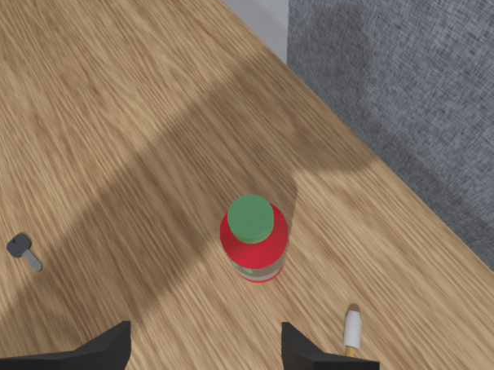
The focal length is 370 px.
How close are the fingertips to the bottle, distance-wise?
About 10.9 centimetres from the bottle.

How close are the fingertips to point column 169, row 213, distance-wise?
About 25.4 centimetres from point column 169, row 213.

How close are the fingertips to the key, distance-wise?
About 31.5 centimetres from the key.

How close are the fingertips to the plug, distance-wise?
About 21.6 centimetres from the plug.

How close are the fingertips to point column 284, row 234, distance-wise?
About 14.5 centimetres from point column 284, row 234.

